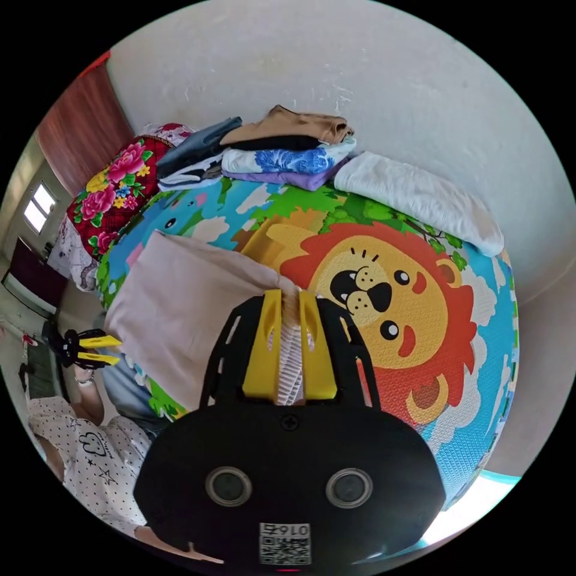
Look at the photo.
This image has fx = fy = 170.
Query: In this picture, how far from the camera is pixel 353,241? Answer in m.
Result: The distance from the camera to pixel 353,241 is 0.330 meters.
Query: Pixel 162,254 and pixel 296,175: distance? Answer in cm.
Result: Taking depth into account, pixel 162,254 and pixel 296,175 are 41.2 centimeters apart.
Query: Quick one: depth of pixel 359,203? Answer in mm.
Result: Pixel 359,203 appears at a camera distance of 383 millimeters.
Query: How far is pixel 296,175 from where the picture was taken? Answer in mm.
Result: From the lens, pixel 296,175 is about 402 millimeters away.
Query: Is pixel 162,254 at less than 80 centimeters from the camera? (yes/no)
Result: Yes.
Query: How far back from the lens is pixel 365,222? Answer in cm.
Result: Looking through the camera, pixel 365,222 is about 35.0 centimeters away.
